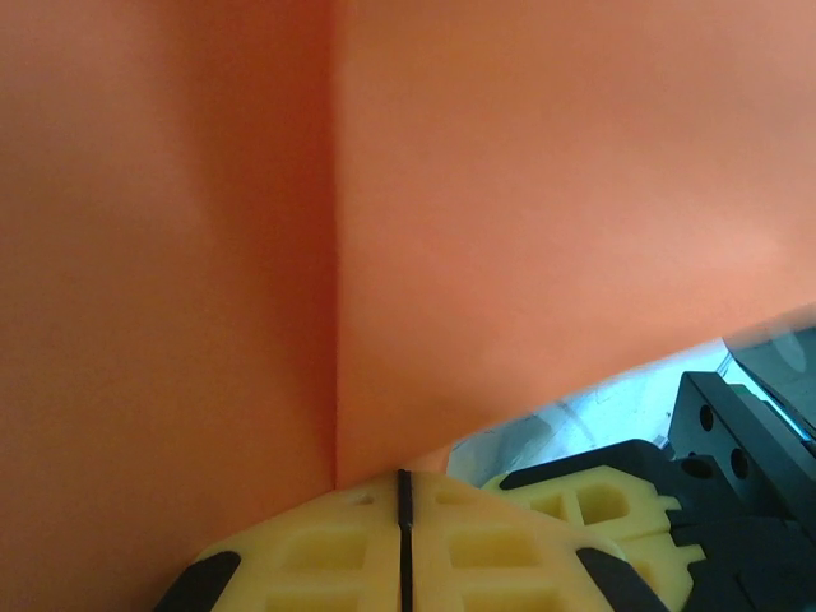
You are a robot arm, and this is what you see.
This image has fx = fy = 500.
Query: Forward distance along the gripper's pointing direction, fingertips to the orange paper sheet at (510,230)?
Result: About 1.4 cm
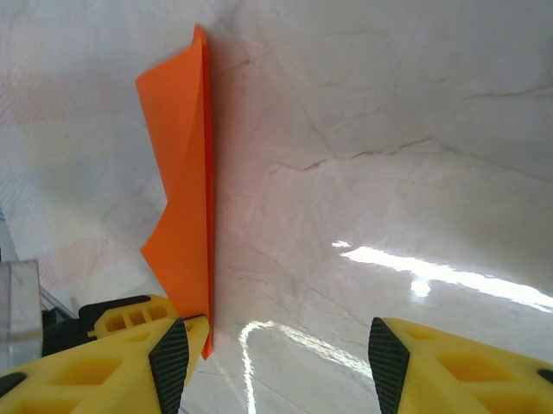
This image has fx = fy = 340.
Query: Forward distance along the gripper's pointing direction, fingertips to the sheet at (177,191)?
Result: About 9.0 cm
